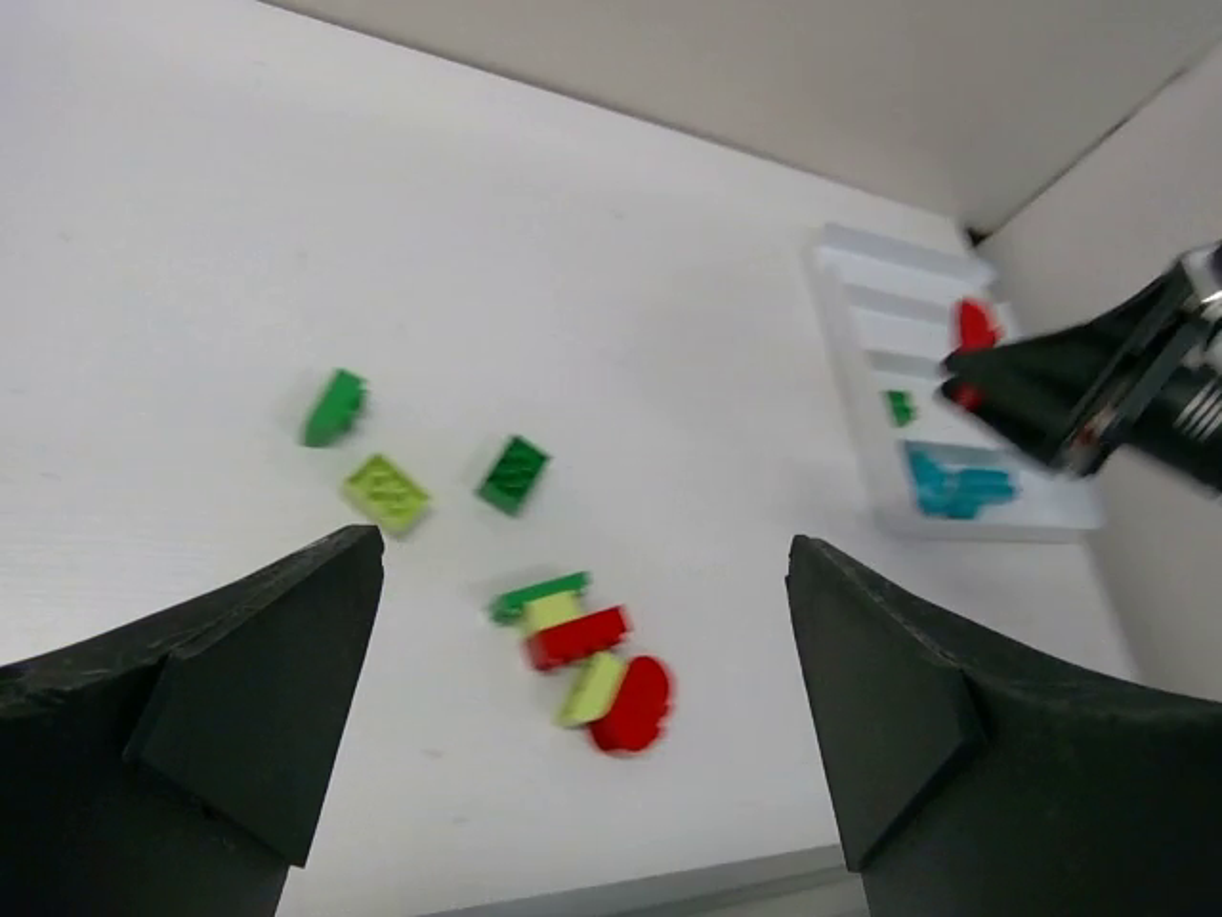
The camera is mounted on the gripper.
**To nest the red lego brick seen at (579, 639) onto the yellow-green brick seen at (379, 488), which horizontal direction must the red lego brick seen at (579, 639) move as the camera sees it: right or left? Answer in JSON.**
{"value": "left"}

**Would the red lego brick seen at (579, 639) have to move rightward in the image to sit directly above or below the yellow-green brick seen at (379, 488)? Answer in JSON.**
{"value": "no"}

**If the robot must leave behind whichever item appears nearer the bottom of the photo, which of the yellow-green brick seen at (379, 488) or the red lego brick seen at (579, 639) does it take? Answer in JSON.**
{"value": "the yellow-green brick"}

